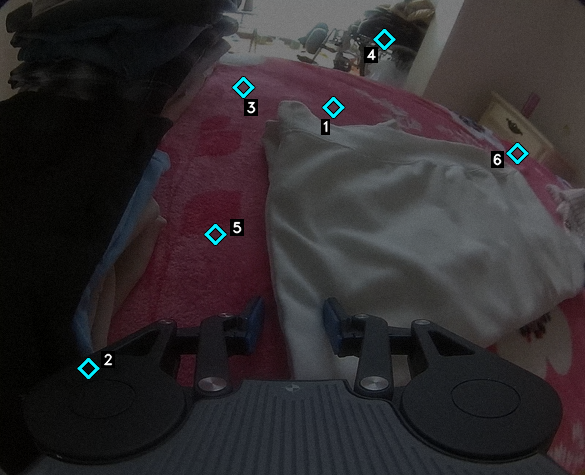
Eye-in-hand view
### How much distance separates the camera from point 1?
Approximately 13.7 inches.

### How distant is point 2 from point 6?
Approximately 35.1 inches.

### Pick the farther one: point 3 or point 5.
Point 3.

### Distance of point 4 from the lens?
Approximately 56.5 inches.

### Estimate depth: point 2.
Approximately 2.2 inches.

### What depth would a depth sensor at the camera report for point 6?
Approximately 22.0 inches.

